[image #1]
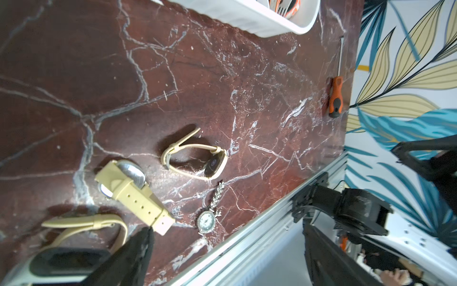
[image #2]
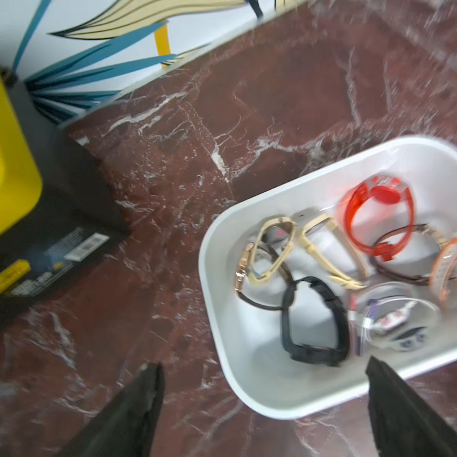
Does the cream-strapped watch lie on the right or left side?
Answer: right
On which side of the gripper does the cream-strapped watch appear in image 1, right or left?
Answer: left
